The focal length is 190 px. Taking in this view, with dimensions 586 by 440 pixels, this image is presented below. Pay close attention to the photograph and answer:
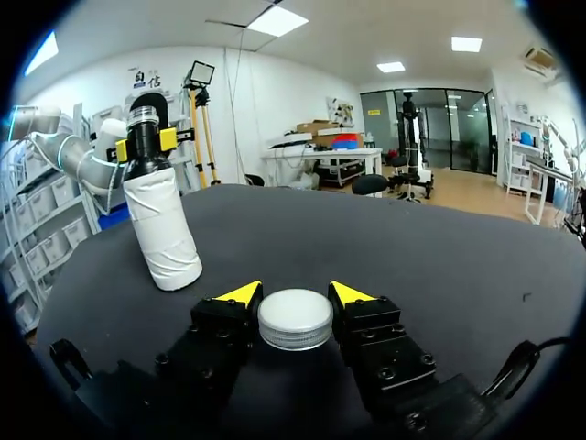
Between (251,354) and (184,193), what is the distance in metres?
2.22

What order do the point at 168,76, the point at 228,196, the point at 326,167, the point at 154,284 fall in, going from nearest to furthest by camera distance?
the point at 154,284 < the point at 228,196 < the point at 168,76 < the point at 326,167

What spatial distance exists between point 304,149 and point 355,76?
3597mm

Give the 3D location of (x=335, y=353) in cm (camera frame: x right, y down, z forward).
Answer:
(2.5, 8.9, 10.0)

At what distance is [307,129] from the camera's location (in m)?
3.04

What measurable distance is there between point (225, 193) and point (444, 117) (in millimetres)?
5707

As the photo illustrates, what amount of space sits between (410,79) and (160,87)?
563.9 cm

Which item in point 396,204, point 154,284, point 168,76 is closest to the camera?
point 154,284

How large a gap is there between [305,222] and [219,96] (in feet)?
8.55

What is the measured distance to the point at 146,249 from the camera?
0.15 meters

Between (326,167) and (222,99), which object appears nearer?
(222,99)

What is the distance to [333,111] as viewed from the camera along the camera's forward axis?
3.95 meters

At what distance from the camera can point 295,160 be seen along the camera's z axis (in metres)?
2.21

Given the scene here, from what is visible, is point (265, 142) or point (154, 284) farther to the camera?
point (265, 142)

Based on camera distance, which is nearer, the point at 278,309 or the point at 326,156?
the point at 278,309

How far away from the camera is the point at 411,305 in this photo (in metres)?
0.12

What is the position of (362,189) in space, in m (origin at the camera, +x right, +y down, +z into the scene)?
(0.448, -0.182, 1.277)

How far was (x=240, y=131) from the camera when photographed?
7.975 ft

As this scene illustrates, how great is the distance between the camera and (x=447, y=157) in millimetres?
3920

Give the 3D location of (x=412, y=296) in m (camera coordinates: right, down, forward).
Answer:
(0.094, 0.066, 0.128)

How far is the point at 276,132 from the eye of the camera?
291.1 cm

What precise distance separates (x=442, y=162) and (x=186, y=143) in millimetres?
5729

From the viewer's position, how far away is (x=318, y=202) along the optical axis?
1.234 feet
